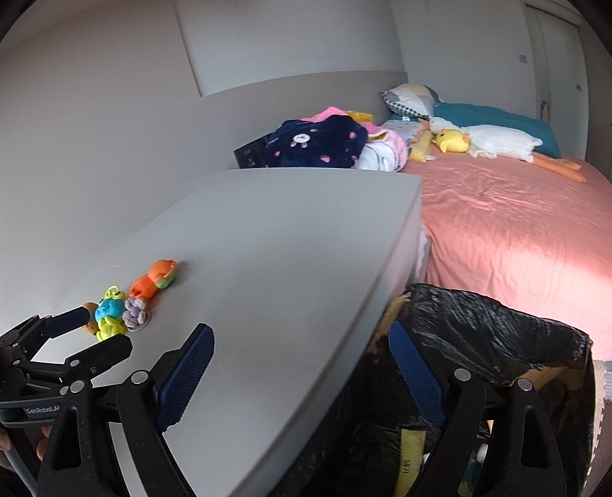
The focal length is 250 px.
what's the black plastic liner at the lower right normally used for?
It holds rubbish and keeps the container clean.
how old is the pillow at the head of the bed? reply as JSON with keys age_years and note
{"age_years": null, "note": "can't tell the pillow's age from a photo"}
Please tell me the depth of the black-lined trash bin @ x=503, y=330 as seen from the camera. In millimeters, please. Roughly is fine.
About 233 mm.
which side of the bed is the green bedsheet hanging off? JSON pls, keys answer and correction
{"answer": null, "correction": "the sheet on the bed is pink, not green"}
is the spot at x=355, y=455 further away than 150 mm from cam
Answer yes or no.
yes
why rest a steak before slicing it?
so it keeps more of its juices
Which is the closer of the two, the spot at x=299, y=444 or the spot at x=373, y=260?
Going with the spot at x=299, y=444.
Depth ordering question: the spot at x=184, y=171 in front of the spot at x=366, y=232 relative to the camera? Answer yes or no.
no
